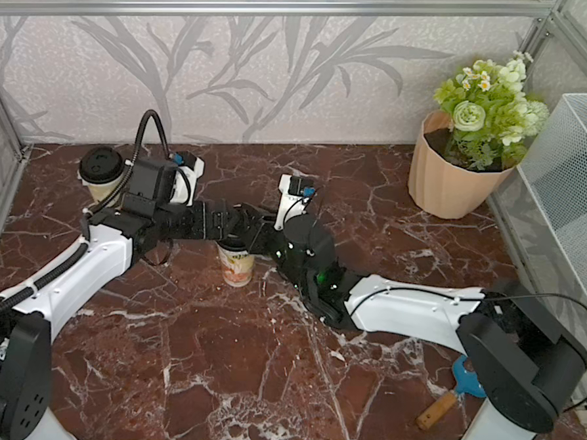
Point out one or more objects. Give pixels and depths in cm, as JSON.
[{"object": "black plastic cup lid", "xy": [96, 165], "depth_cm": 94.0}, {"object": "blue garden fork wooden handle", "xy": [434, 412], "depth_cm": 81.5}, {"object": "pink flower pot", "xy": [447, 188], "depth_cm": 99.4}, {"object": "green white artificial flowers", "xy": [490, 109], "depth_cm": 88.6}]
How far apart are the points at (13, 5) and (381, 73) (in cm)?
80.4
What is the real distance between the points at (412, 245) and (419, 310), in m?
0.53
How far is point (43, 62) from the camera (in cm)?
108.5
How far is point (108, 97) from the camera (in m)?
1.16
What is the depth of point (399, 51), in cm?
106.6
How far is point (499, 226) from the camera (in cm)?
110.6
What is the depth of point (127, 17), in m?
1.01
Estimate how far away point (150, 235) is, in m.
0.67
